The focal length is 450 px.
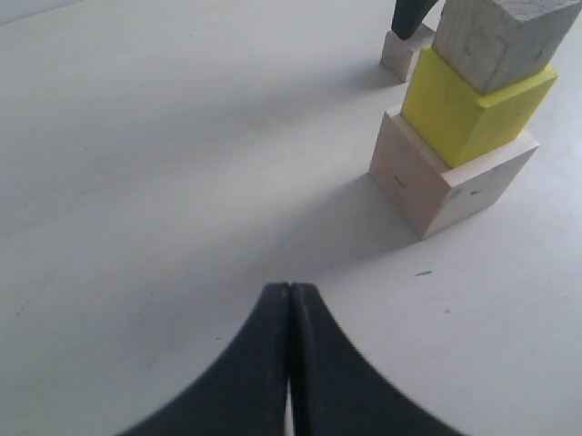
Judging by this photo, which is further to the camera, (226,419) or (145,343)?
(145,343)

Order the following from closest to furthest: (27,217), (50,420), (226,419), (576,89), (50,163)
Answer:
(226,419)
(50,420)
(27,217)
(50,163)
(576,89)

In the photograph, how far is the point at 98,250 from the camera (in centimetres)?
36.4

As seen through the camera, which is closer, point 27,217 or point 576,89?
point 27,217

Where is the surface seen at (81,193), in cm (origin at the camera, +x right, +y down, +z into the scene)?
(-18.1, -0.4, 39.3)

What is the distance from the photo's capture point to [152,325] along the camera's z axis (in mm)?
332

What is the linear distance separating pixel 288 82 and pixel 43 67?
0.849ft

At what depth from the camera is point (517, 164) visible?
33.4cm

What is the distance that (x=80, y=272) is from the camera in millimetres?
354

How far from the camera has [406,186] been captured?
35.5 centimetres

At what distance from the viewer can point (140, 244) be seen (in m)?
0.367

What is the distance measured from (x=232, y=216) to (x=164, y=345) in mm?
115

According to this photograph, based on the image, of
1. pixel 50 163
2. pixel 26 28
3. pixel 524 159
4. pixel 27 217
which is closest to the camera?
pixel 524 159

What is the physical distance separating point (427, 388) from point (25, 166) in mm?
382

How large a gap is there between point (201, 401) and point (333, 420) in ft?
0.063

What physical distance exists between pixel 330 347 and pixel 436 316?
279 mm

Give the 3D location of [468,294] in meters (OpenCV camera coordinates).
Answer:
(0.138, 0.074, 0.346)

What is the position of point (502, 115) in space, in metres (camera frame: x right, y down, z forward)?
(0.132, -0.051, 0.279)

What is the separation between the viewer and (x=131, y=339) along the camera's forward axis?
1.071 ft

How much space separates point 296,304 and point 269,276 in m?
0.254

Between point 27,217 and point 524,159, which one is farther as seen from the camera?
point 27,217

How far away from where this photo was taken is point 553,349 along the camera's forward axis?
0.325 m

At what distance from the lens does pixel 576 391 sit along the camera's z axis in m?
0.310
